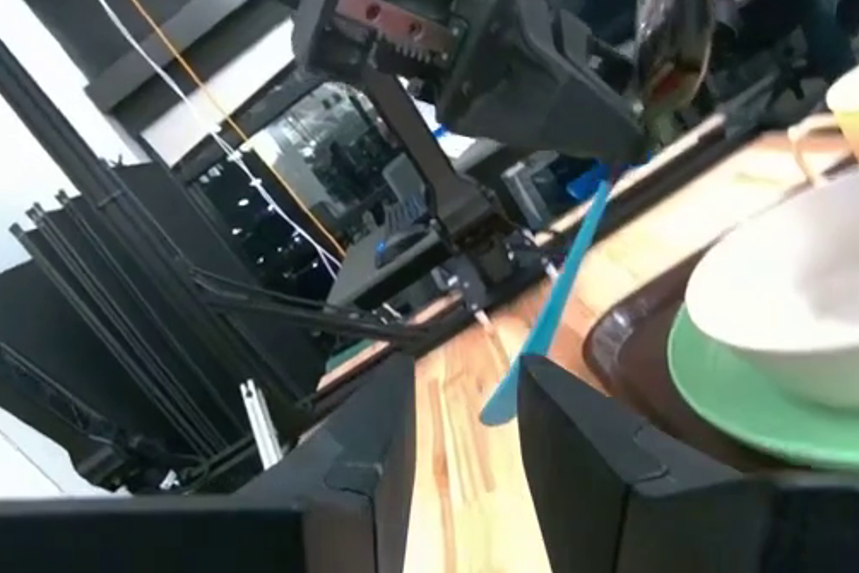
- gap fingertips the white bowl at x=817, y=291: 0.348m.
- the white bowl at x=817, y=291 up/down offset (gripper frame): Down by 0.073m.
